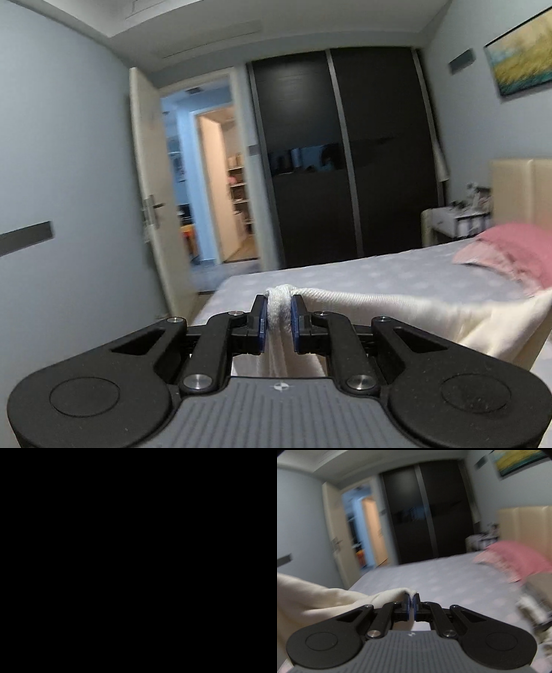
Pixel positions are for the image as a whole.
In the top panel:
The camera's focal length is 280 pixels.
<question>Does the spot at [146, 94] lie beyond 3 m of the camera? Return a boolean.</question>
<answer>false</answer>
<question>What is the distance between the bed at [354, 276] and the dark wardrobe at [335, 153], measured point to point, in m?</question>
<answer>1.39 m</answer>
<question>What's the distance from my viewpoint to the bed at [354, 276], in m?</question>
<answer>1.39 m</answer>
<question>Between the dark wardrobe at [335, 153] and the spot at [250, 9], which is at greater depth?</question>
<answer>the dark wardrobe at [335, 153]</answer>
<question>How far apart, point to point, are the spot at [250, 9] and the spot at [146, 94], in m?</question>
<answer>1.12 m</answer>
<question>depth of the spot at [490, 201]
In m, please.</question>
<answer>1.63 m</answer>
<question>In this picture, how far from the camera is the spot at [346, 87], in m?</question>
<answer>2.34 m</answer>
